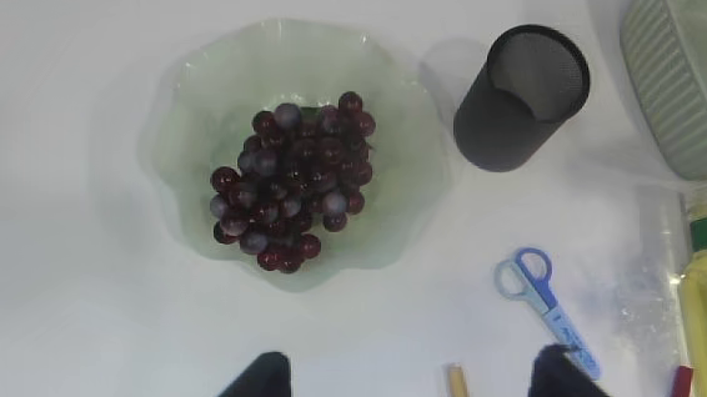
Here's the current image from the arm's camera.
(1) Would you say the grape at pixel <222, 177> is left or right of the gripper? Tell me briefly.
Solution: For alignment with the grape at pixel <222, 177>, the direction of travel is left.
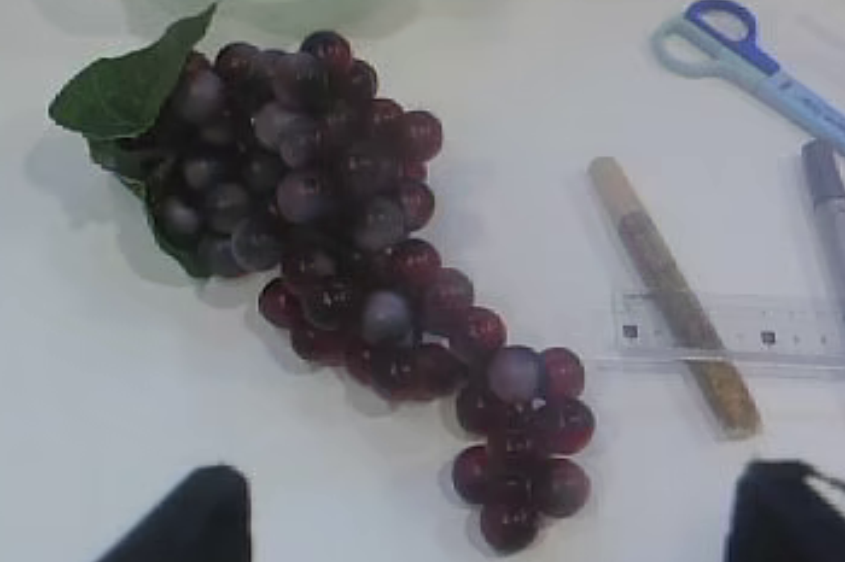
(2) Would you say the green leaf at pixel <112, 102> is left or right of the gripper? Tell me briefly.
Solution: For alignment with the green leaf at pixel <112, 102>, the direction of travel is left.
